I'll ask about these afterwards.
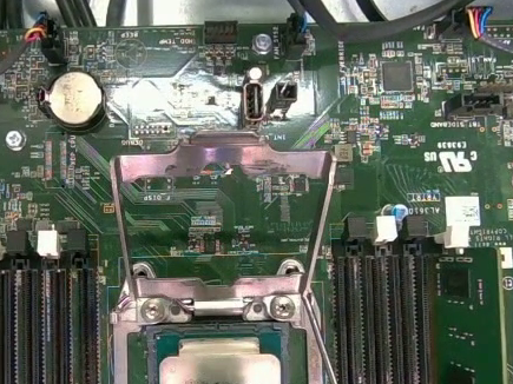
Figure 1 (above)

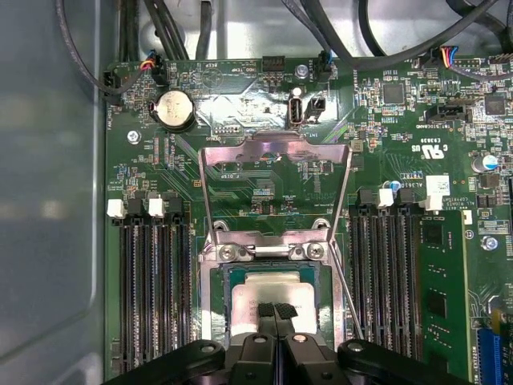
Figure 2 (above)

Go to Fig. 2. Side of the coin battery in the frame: left.
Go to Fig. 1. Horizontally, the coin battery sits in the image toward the left.
